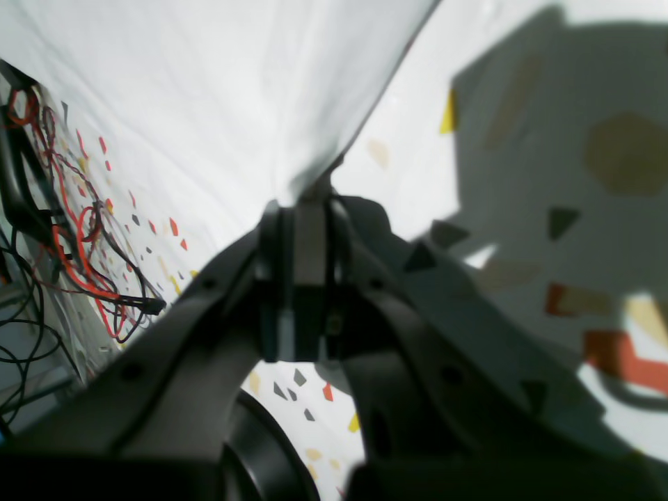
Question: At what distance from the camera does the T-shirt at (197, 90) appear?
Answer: 5.5 in

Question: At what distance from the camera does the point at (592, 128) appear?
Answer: 2.8 in

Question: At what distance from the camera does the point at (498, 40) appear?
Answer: 2.9 in

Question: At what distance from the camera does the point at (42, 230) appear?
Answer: 14.3 in

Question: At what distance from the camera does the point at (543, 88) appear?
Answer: 2.9 in

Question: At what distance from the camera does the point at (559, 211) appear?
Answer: 3.1 in

